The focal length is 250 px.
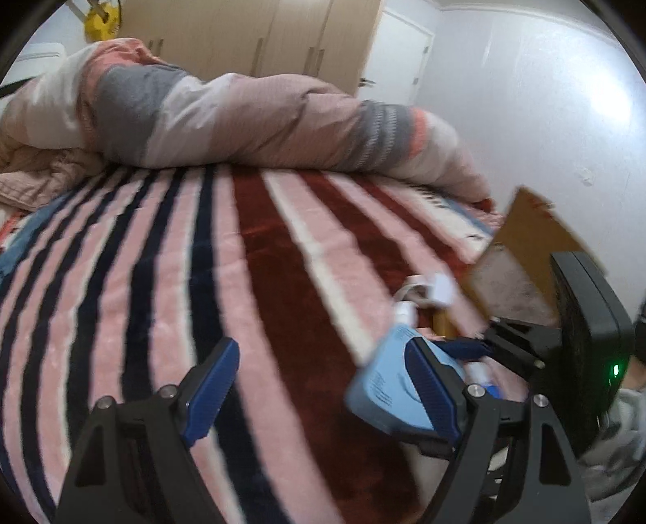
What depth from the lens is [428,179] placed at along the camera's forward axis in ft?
2.197

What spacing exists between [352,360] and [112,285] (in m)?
0.265

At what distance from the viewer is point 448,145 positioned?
0.591 metres

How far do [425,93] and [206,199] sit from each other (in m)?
3.073

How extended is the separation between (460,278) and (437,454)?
0.292 metres

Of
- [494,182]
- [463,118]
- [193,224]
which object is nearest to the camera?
[193,224]

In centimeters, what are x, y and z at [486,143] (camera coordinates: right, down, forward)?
(150.3, -112.0, 176.3)

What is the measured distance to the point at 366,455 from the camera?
14.5 cm

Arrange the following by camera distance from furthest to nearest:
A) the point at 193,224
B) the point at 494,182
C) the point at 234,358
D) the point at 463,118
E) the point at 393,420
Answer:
1. the point at 463,118
2. the point at 494,182
3. the point at 193,224
4. the point at 393,420
5. the point at 234,358

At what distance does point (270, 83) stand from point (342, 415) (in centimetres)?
58.6

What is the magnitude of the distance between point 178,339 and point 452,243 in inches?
18.04

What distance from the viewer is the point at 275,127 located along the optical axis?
0.472 m

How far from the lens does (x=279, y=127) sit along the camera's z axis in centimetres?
47.7

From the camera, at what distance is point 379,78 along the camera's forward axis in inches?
87.30

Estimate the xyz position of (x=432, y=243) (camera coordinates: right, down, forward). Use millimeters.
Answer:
(188, -33, 402)

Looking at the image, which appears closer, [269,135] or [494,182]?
[269,135]

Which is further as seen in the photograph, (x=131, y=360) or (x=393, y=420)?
(x=131, y=360)

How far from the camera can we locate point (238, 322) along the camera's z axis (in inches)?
8.44

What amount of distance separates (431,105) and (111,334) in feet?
10.433

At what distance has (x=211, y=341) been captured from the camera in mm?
191

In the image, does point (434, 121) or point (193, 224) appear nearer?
point (193, 224)

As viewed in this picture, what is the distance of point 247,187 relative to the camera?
459 millimetres

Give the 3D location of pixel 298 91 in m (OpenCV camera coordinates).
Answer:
(-0.053, -0.378, 0.459)
